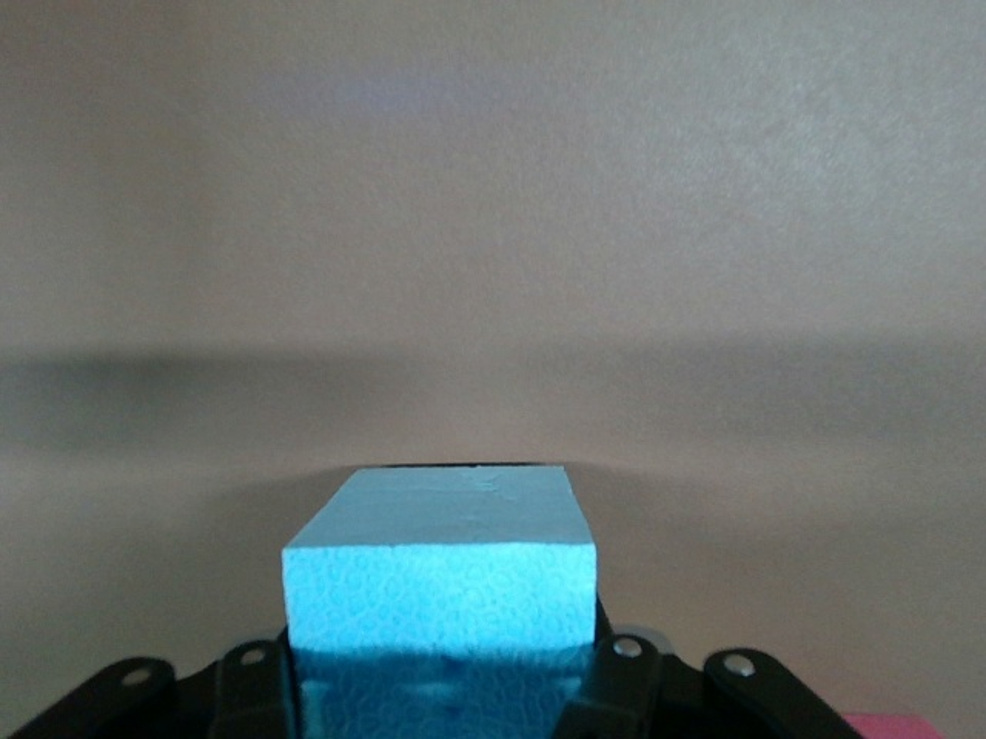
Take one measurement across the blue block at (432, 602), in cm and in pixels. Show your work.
Physical span ≈ 5.7 cm
Edge pixels: (285, 602), (593, 602)
Span in pixels = 593 - 285 = 308 px
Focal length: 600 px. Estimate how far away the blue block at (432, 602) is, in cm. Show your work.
Distance from the camera = focal length · physical span / span in pixels = 600 · 5.7 / 308 = 11.1 cm
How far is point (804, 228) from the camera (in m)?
0.17
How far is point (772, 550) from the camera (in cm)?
18.9
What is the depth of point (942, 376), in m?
0.18
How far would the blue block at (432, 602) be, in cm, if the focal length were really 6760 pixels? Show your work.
Distance from the camera = focal length · physical span / span in pixels = 6760 · 5.7 / 308 = 125.1 cm
